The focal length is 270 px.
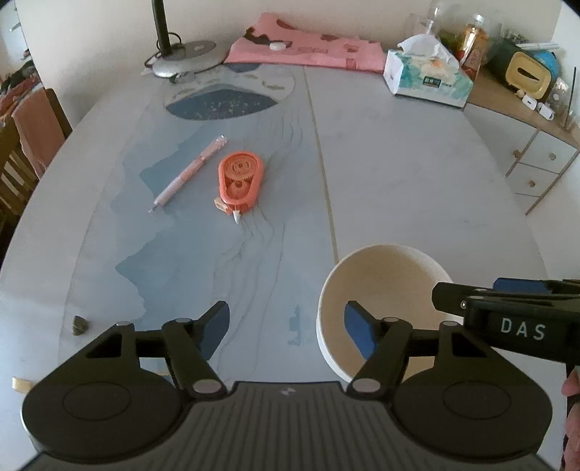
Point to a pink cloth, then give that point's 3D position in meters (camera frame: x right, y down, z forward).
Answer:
(308, 47), at (0.050, -0.449, 0.512)

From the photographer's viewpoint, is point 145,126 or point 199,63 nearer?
point 145,126

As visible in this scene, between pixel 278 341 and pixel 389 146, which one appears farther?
pixel 389 146

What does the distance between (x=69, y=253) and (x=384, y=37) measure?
87.8cm

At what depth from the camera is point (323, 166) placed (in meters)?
0.317

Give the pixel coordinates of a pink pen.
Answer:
(189, 174)

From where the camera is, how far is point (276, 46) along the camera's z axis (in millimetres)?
491

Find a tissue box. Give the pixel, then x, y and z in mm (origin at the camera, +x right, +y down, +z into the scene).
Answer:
(428, 80), at (253, -289, 376)

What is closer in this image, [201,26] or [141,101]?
[141,101]

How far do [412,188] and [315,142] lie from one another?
138 millimetres

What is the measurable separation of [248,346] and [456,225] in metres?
0.267

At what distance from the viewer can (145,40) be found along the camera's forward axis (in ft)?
1.792

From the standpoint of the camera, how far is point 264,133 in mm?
348

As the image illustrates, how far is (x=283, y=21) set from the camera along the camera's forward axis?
22.06 inches

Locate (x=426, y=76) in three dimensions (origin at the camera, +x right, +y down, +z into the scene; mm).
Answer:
(247, -292, 370)

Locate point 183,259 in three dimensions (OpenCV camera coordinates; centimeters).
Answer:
(-10.1, 1.8, 25.1)

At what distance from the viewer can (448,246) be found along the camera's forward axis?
0.264 metres

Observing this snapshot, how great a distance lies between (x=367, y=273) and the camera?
0.196m

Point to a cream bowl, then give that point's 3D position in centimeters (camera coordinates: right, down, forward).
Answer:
(384, 290), at (7.5, 3.8, 19.6)

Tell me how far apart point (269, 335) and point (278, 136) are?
25.4 centimetres

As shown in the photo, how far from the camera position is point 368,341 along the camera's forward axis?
10.2cm

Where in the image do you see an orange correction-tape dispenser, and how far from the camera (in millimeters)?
(239, 181), 285 millimeters

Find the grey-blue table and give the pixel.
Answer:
(417, 174)
